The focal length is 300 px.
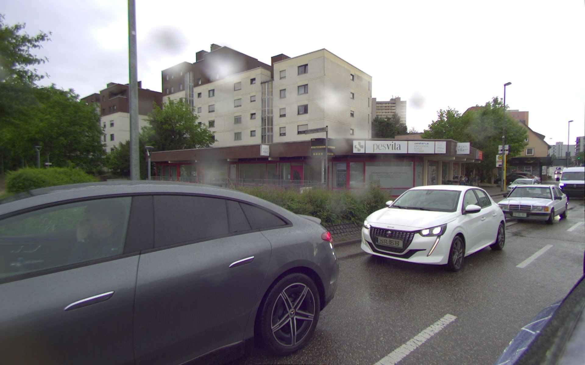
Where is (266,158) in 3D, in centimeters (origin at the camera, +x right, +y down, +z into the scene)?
(-191, -175, 2652)

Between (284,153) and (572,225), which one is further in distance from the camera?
(284,153)

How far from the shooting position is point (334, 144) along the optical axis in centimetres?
1697

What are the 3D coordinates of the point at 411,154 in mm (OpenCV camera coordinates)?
(8967, -1707, 22006)

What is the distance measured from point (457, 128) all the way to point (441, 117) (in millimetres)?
3066

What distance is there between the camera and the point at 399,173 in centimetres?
2188

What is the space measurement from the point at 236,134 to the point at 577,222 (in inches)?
1810

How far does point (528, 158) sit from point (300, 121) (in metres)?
41.2

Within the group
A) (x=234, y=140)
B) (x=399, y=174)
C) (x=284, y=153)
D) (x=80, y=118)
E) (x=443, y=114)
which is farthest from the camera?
(x=234, y=140)

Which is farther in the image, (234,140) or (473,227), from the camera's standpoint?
(234,140)

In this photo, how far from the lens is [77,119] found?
3553 cm

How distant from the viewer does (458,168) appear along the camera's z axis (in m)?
36.0

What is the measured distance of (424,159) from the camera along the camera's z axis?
77.7 feet

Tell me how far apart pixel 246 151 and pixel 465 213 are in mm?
22014

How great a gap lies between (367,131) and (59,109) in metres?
43.8

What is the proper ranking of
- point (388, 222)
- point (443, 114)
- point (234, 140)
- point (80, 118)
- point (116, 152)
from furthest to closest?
point (116, 152) → point (234, 140) → point (443, 114) → point (80, 118) → point (388, 222)

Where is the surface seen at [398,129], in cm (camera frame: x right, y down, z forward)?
(2738, -1184, 7539)

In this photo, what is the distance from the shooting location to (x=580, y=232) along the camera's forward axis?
871 centimetres

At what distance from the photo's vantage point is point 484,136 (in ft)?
122

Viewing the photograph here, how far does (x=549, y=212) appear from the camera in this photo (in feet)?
34.8

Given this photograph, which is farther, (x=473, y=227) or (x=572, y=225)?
(x=572, y=225)

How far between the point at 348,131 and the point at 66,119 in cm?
3639

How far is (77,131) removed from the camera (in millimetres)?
35462
